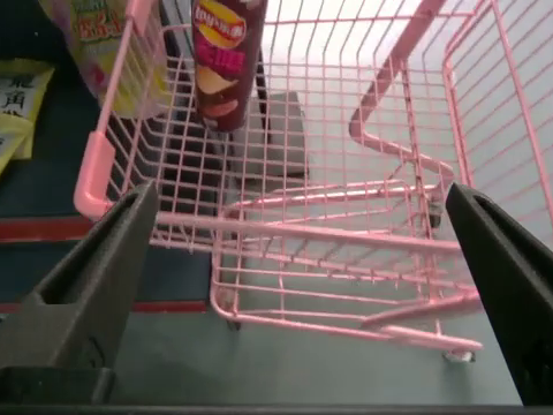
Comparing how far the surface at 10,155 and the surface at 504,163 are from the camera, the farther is the surface at 504,163.
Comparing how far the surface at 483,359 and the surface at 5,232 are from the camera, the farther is the surface at 483,359.
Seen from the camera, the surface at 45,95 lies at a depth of 62.6 cm.
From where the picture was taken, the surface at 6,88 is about 61.2 cm away.
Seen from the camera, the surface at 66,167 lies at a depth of 57.2 cm.
